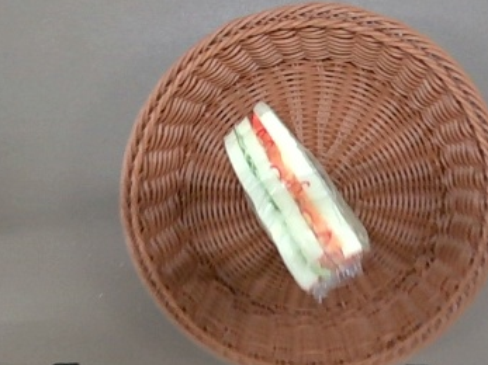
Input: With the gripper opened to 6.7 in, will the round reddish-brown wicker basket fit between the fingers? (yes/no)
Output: No
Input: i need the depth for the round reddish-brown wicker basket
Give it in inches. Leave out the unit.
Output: 17.3
